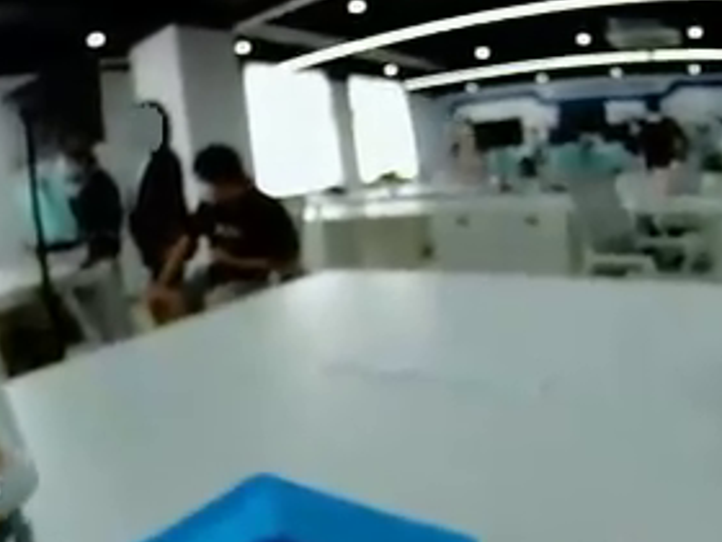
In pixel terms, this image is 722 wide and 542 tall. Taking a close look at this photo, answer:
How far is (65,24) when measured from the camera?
3.604 meters

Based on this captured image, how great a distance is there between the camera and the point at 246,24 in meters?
4.324

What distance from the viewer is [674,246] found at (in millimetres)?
2420

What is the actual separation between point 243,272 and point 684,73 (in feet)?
15.774

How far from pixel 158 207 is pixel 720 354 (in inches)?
98.77

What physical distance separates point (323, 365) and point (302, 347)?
0.325 ft

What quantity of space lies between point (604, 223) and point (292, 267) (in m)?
1.346

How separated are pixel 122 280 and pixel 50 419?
6.398 ft

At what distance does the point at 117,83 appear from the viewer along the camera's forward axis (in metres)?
4.522

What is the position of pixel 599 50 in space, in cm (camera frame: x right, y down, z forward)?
(250.7, -226.5, 491.4)

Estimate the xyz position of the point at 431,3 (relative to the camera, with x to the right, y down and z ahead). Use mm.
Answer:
(740, -2529, 4721)

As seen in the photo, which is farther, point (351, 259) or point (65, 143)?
point (351, 259)

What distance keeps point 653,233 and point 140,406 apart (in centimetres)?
261.2

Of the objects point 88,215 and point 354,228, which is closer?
point 88,215

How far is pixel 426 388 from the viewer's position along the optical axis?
621 millimetres

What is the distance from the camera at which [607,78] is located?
4978 mm

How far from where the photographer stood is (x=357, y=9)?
4.683 m

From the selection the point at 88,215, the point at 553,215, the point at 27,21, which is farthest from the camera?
the point at 27,21

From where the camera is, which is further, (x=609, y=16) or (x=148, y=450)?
(x=609, y=16)

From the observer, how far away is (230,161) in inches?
86.24

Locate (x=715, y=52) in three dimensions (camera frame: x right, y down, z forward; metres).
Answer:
(3.602, -2.190, 4.284)

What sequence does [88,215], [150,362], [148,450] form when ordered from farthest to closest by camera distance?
[88,215]
[150,362]
[148,450]

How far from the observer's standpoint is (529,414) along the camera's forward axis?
1.725 ft
